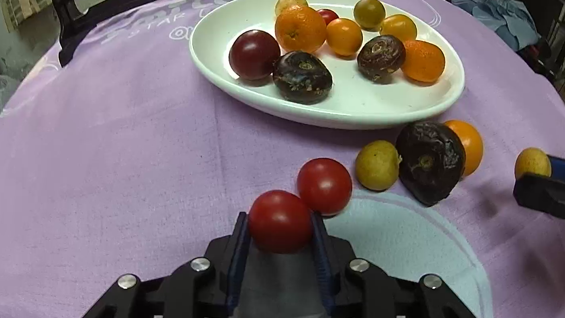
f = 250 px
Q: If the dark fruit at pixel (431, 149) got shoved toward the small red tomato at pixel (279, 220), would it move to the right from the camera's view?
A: No.
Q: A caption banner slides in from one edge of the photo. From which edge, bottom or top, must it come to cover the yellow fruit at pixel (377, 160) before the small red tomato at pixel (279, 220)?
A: Top.
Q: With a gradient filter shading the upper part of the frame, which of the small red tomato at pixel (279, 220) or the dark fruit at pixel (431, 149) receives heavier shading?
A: The dark fruit.
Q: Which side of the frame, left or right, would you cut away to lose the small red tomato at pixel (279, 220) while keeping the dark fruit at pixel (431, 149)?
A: Left.
